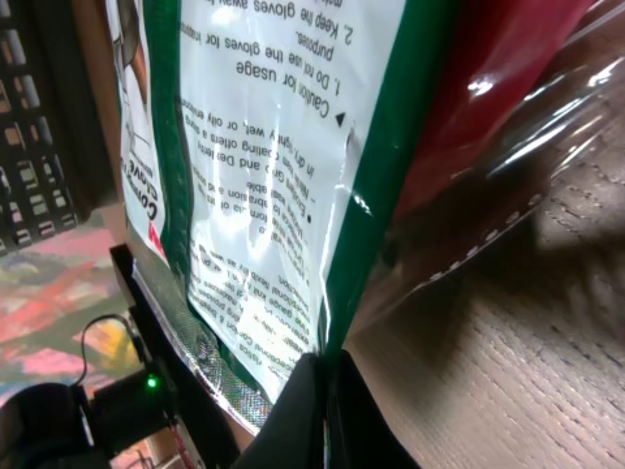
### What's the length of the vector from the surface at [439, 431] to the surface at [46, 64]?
42.1 cm

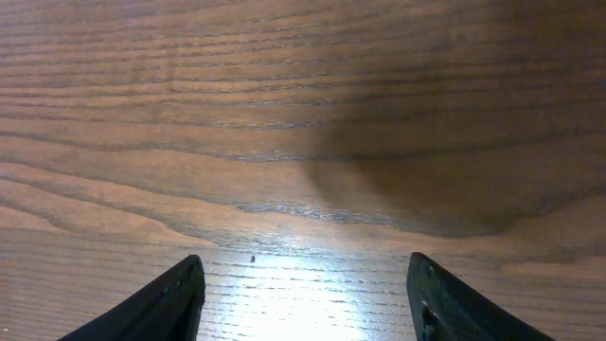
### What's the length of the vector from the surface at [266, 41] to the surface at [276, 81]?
2.2 cm

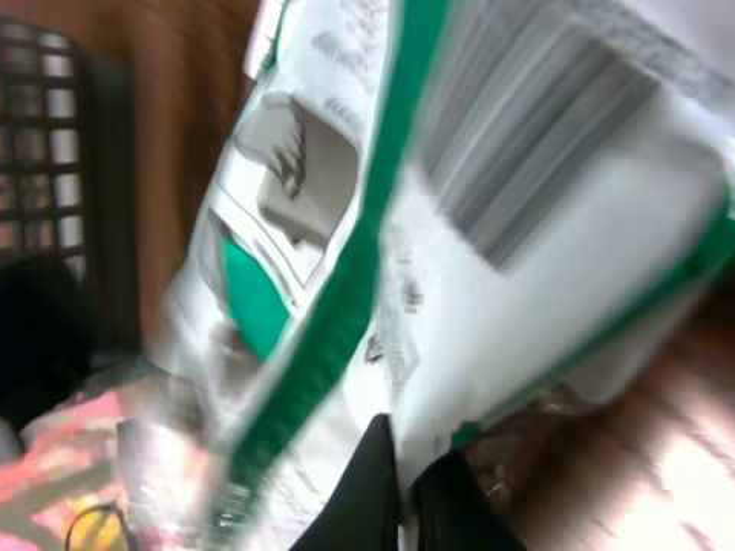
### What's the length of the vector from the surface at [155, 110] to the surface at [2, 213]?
15.2 cm

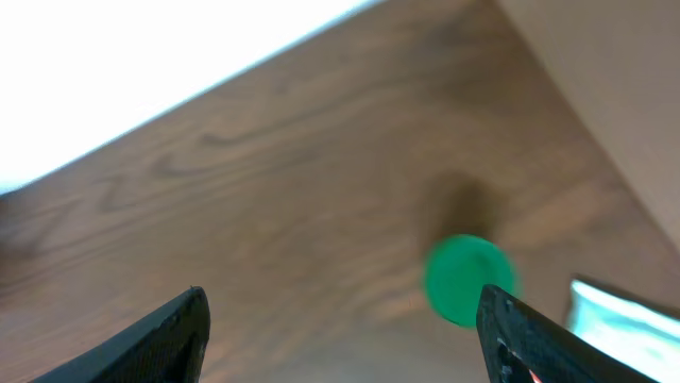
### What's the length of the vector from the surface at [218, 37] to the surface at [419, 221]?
31.6 cm

